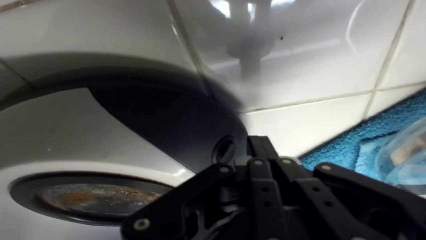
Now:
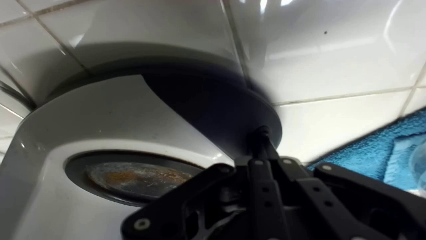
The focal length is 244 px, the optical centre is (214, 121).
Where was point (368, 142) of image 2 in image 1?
[335, 146]
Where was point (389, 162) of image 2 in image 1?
[357, 164]
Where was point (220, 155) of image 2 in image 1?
[183, 171]
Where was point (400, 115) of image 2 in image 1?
[363, 118]
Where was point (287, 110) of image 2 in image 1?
[251, 118]
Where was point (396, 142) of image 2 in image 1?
[361, 145]
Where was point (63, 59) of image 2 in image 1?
[1, 72]
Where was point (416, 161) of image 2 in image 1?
[381, 162]
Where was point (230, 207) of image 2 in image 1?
on the gripper
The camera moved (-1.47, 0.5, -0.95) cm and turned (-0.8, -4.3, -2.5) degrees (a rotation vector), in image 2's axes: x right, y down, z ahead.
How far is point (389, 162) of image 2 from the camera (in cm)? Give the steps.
In image 1: (357, 164)
Lens distortion: small
With the camera's turn undone = (357, 164) rotated by (0.8, 4.3, 2.5) degrees = (380, 169)
Disparity in x = 380 − 389 = -9 px, too small to triangulate
Depth ≈ 22.3 cm
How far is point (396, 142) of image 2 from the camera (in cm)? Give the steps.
In image 1: (361, 145)
Lens distortion: small
With the camera's turn undone = (361, 145) rotated by (0.8, 4.3, 2.5) degrees = (386, 150)
Disparity in x = 386 − 396 = -10 px
Pixels from centre = 386 − 214 = 172 px
Depth = (focal length × move right − pixels from centre × move ahead) / disparity = (244 × (-1.47) − 172 × (-0.95)) / (-10) = (-358.68 − (-163.4)) / (-10) = -195.28 / (-10) = 19.5 cm
